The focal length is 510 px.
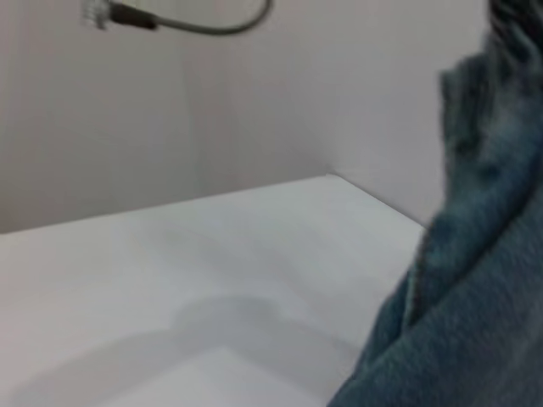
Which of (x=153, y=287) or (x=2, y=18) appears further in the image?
(x=2, y=18)

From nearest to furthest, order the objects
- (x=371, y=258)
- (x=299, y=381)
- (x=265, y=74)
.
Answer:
1. (x=299, y=381)
2. (x=371, y=258)
3. (x=265, y=74)

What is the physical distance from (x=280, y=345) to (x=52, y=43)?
949 mm

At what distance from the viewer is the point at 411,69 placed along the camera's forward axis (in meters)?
0.572

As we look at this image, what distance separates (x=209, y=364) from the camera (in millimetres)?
399

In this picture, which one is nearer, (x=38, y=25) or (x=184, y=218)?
(x=184, y=218)

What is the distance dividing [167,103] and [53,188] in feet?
1.088

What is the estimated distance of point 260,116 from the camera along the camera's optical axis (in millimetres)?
980

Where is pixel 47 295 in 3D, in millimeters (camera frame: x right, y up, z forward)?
(-225, -89, 507)

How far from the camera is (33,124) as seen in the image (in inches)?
44.72

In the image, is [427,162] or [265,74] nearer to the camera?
[427,162]

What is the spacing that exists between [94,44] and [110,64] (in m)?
0.054

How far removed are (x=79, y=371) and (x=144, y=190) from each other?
0.944 metres

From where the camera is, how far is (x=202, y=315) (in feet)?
1.514

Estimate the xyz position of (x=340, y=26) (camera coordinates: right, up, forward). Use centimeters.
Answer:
(8.3, 23.4, 67.7)

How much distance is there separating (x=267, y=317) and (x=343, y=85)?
377mm

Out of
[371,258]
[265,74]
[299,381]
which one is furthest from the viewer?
[265,74]

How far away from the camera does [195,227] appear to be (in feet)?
2.076

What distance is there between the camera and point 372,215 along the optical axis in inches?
25.17

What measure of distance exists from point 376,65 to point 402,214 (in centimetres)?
18.6

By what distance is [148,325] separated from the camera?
0.453m

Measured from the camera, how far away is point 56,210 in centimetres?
121.8

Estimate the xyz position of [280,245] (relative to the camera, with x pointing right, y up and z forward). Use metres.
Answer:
(0.004, -0.046, 0.578)
